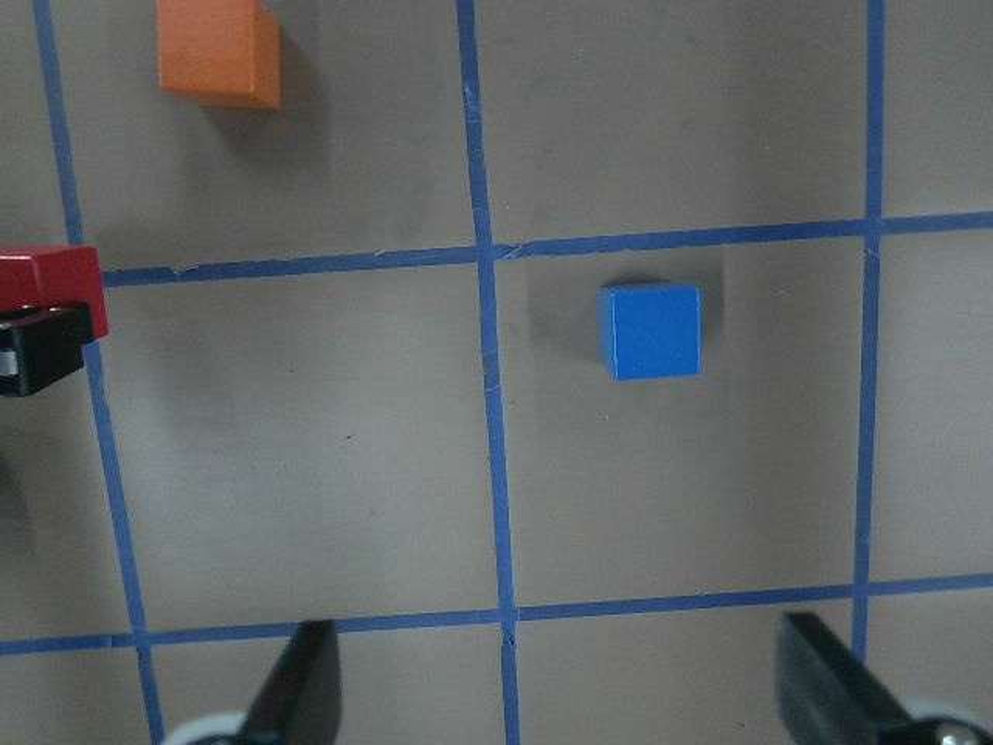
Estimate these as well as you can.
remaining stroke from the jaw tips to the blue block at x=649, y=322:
245 millimetres
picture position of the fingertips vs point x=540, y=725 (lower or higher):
higher
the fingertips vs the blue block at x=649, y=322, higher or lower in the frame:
lower
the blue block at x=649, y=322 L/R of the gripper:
right
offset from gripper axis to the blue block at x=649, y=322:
70 millimetres right; 59 millimetres up
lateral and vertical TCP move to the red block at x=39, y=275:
230 millimetres left; 83 millimetres up
